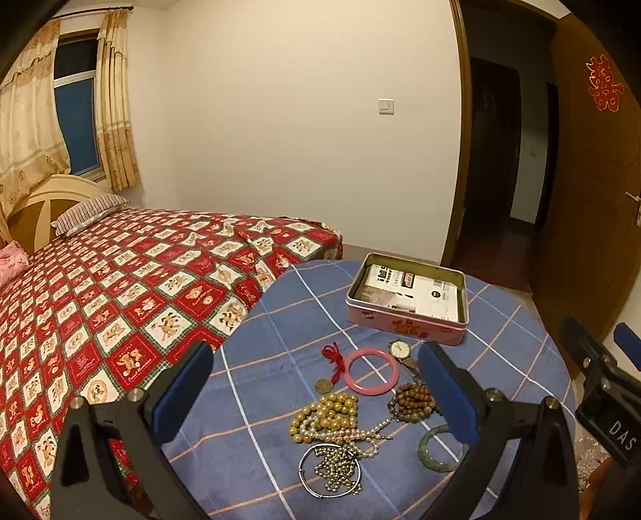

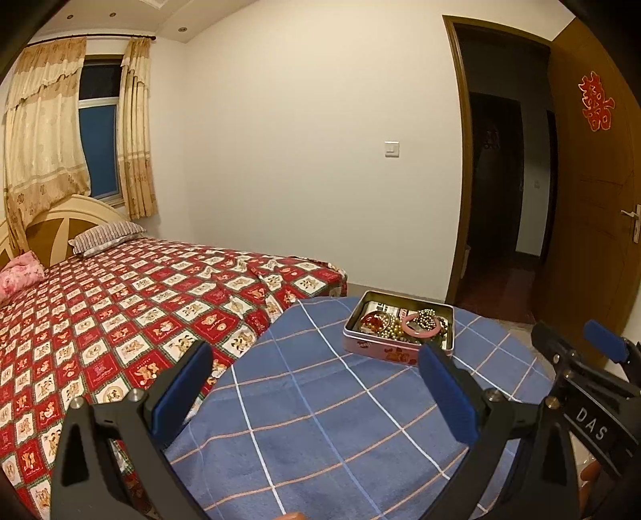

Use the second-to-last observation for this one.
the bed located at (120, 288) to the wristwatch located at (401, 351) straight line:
65 centimeters.
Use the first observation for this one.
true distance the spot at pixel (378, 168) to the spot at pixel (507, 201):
219 centimeters.
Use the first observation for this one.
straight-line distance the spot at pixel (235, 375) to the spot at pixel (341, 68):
157 centimeters.
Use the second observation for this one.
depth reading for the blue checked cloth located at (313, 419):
30 centimeters.
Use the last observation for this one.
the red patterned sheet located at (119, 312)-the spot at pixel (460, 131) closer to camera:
The red patterned sheet located at (119, 312).
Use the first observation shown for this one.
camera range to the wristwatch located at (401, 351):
32 centimeters.
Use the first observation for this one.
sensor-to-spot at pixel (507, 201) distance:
221 centimeters.
